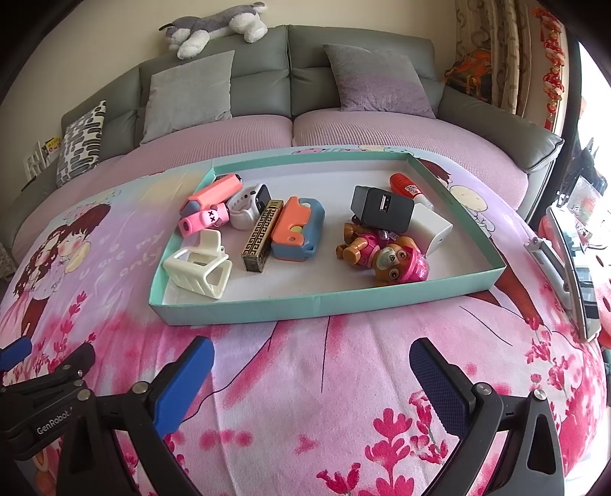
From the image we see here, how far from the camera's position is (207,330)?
0.525ft

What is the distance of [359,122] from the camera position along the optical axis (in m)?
0.55

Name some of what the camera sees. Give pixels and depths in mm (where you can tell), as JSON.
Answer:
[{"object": "white adapter", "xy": [433, 228], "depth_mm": 183}, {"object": "gold patterned bar", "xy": [263, 237], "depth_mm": 195}, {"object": "toy pup", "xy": [386, 255], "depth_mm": 156}, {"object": "black charger", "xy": [382, 208], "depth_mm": 174}, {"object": "orange-and-blue case", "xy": [299, 228], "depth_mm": 200}, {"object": "tablet-like stand", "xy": [573, 267]}]

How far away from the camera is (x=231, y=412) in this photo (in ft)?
0.38

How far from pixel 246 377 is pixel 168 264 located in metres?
0.11

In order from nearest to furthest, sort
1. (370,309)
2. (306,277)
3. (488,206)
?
(370,309), (306,277), (488,206)

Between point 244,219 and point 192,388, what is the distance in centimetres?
17.1

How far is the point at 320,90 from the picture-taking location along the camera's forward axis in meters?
0.77

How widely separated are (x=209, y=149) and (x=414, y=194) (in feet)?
1.59

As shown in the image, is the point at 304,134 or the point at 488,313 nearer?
the point at 488,313

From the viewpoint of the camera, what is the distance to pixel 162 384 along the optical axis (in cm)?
6.6

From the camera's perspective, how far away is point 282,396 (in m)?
0.13

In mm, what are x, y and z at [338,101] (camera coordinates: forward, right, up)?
(783, 120, 693)

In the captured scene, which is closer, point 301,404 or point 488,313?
point 301,404

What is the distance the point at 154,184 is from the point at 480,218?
1.732 ft

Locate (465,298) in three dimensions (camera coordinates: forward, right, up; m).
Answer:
(0.163, 0.128, -0.024)

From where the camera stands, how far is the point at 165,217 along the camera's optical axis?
0.27 m

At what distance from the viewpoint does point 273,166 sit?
0.30m
